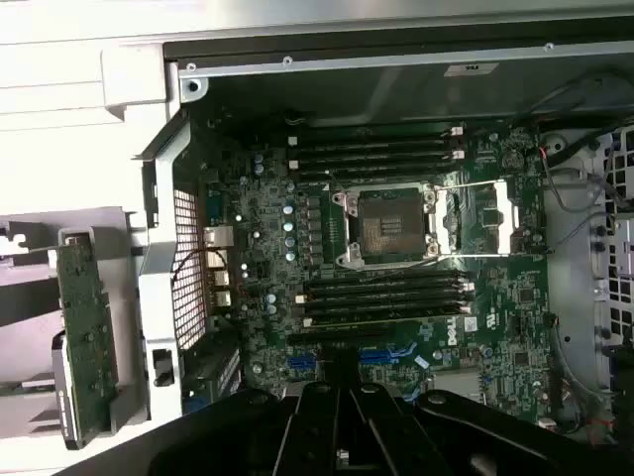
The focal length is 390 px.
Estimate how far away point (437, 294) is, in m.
0.36
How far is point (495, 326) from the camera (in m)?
0.36
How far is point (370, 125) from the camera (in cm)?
35.0
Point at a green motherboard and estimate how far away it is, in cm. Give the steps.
Position in the image: (342, 265)
Edge pixels: (212, 281), (546, 270)
Span in the image = √((546 − 212)² + (281 − 270)²) = 334 px
Real span ≈ 30.5 cm
Distance = focal length × real span / span in the image = 390 × 30.5 / 334 = 35.6 cm
